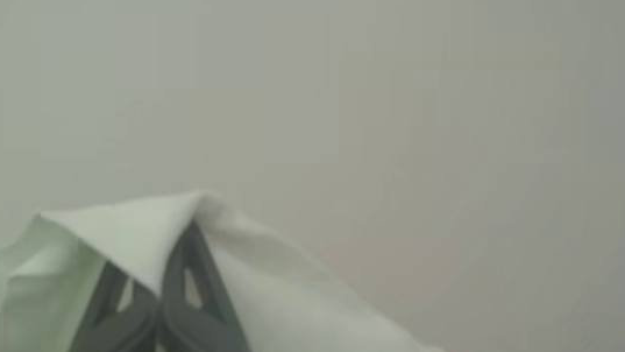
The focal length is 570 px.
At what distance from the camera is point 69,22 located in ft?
0.91

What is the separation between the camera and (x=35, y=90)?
0.27m

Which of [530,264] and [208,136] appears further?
[530,264]

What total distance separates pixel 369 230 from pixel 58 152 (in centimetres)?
17.4

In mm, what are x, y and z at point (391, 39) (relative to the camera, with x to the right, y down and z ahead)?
(41, -74, 326)

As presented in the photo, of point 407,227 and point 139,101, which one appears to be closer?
point 139,101

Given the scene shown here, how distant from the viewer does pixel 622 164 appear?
37.4cm

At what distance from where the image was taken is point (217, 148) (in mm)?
301

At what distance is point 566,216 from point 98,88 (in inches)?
10.85

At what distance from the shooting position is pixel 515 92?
350 mm

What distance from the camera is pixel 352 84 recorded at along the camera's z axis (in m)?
0.32

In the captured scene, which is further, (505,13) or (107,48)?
(505,13)

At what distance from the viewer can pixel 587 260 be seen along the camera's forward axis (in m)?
0.37

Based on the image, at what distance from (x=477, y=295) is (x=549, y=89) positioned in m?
0.12

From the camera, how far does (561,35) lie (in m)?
0.36

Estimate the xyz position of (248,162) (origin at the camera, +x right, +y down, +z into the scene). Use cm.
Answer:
(-3.5, -0.7, 30.6)

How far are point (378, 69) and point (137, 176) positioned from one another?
0.14 meters

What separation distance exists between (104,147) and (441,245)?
195 mm

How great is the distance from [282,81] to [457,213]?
0.12 meters

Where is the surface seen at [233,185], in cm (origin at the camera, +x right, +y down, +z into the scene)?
(-4.3, 0.5, 30.8)

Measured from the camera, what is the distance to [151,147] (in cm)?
29.1
